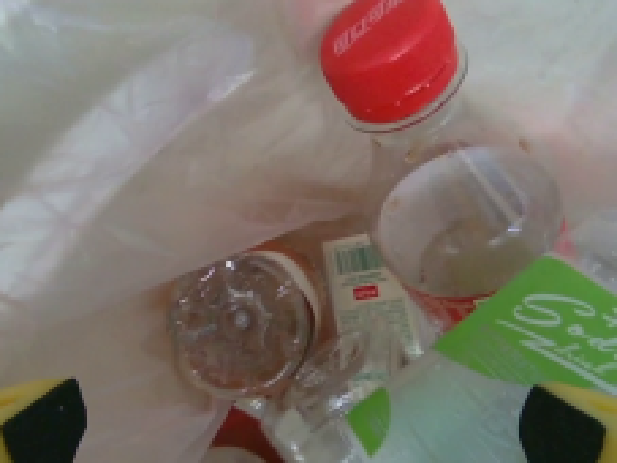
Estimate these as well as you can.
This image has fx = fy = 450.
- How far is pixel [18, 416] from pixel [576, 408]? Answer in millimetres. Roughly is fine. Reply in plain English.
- Close to 95 mm.
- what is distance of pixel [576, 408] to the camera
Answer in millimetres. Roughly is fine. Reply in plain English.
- Roughly 78 mm from the viewpoint.
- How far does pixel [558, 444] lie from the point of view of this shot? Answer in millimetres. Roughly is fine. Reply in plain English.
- It's roughly 83 mm from the lens.
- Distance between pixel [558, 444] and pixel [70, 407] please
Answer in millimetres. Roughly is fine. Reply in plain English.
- 95 mm or so.
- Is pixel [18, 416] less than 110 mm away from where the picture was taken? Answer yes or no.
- yes
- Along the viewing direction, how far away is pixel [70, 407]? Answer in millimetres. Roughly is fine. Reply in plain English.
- The camera is 89 mm from pixel [70, 407].
